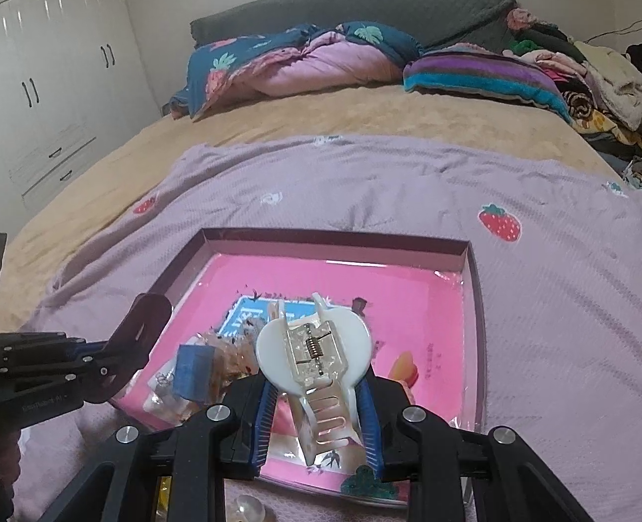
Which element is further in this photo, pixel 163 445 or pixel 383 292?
pixel 383 292

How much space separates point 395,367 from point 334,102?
0.912 m

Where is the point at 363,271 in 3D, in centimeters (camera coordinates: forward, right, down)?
(30.2, 4.2, 1.0)

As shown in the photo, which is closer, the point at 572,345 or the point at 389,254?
the point at 572,345

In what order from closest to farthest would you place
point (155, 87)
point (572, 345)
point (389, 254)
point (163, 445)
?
point (163, 445), point (572, 345), point (389, 254), point (155, 87)

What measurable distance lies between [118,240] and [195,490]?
487 millimetres

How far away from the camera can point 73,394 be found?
11.0 cm

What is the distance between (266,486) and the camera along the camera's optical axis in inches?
6.35

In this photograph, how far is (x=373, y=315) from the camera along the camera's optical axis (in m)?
0.260

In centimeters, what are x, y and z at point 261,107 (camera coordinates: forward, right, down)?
(102.9, -21.8, -58.0)

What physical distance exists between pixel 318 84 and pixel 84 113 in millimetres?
1923

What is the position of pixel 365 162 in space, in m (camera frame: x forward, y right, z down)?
(0.477, 0.072, -0.162)

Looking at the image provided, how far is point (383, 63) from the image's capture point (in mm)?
973

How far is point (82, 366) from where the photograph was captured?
0.133 m

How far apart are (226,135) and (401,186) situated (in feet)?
2.003

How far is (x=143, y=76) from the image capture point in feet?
6.651

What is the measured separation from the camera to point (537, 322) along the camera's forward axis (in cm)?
21.7

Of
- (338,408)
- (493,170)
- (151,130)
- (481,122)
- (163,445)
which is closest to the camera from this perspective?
(163,445)

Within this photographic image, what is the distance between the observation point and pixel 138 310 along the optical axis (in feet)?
0.619

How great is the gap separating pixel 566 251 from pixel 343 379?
13.12 inches

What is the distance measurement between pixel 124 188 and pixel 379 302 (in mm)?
751

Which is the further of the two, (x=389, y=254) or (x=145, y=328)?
(x=389, y=254)

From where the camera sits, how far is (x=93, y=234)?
51.0 centimetres
